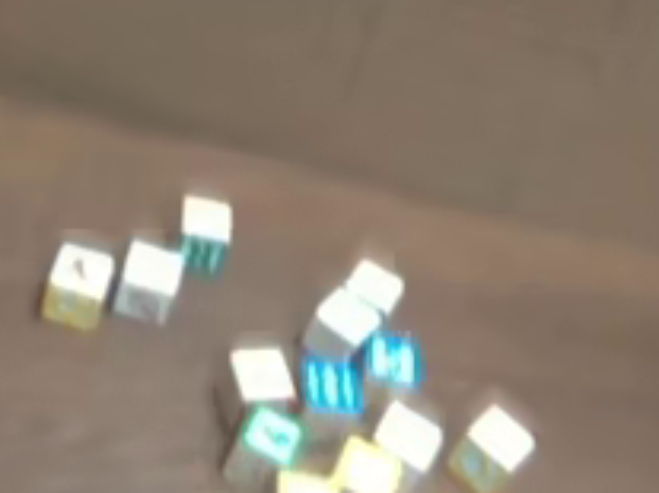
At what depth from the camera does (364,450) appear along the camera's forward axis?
53.4cm

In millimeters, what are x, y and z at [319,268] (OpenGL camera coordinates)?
(-8, -14, -664)

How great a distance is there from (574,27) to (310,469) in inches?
13.49

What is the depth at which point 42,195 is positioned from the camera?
0.627 metres

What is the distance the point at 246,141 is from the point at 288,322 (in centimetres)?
16.9

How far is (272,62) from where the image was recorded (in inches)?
27.22

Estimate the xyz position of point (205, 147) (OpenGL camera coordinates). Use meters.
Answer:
(-0.088, 0.069, -0.713)

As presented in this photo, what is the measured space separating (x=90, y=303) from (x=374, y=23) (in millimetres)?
266

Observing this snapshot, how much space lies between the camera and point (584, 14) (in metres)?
0.678

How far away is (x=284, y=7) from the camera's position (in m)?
0.663

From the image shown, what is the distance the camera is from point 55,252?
0.598 m

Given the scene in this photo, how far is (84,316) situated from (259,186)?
187 millimetres

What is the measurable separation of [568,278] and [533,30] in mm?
175

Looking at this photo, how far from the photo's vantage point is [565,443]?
2.066 ft

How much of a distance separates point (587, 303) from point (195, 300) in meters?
0.279

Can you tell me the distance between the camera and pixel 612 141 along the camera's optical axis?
0.750 meters

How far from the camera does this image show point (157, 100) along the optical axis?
2.327ft

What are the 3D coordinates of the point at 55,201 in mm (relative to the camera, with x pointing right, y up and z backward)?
(-170, 28, -626)
